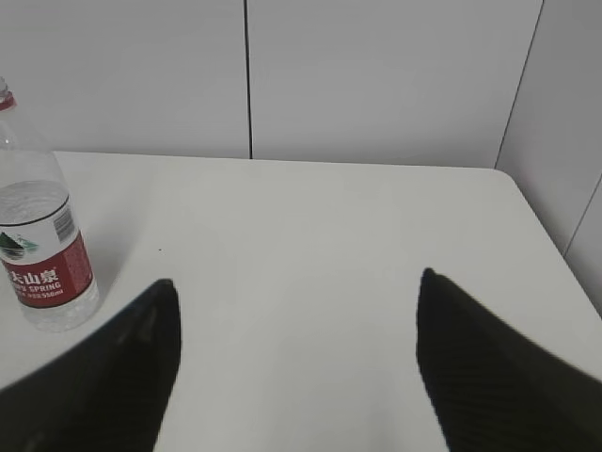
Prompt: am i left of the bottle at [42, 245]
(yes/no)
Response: No.

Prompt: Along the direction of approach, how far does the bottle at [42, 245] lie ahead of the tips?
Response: 22.6 cm.

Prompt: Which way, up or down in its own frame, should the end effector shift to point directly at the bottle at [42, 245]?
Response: Down.

